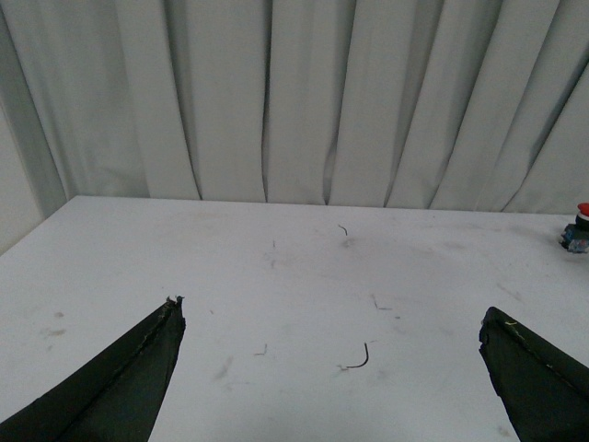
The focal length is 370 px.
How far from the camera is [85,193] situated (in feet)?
2.322

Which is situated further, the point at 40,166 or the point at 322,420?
the point at 40,166

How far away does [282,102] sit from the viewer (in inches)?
22.69

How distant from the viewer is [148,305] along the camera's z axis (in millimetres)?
462

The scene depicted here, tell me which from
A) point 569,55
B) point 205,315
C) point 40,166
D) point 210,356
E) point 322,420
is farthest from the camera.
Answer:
point 40,166

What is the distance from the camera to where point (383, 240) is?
61.2cm

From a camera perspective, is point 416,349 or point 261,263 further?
point 261,263

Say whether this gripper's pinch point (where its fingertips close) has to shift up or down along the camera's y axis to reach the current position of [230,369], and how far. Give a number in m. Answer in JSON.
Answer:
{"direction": "down", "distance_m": 0.129}

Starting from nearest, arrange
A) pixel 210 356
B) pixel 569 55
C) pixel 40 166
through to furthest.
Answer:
pixel 210 356
pixel 569 55
pixel 40 166

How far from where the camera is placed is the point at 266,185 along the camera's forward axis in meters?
0.683

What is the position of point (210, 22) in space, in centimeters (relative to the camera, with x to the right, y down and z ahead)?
(-12.0, -28.6, 51.3)

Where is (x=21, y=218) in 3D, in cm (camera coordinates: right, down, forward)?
(-43.9, -1.2, 58.3)

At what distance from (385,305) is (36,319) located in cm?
42.9

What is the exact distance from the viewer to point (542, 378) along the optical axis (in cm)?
7.8

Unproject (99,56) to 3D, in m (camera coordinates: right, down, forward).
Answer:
(-0.298, -0.258, 0.553)

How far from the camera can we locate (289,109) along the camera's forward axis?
583mm

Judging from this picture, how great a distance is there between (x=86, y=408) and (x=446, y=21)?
1.965 feet

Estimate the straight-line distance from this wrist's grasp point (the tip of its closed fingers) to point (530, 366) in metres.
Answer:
0.049

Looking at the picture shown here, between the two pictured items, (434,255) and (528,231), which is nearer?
(434,255)

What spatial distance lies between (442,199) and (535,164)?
0.163 metres

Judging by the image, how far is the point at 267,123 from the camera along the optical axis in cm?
60.8

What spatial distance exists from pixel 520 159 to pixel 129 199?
0.715 metres

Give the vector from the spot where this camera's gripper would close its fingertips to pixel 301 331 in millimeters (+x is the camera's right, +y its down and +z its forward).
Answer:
(-2, 104, 332)

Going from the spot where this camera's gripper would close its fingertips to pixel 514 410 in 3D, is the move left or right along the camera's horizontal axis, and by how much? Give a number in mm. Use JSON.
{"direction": "right", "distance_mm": 43}

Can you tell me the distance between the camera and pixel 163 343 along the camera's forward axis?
0.285 feet

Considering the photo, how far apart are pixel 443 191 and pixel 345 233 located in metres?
0.211

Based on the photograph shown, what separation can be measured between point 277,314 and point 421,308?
188mm
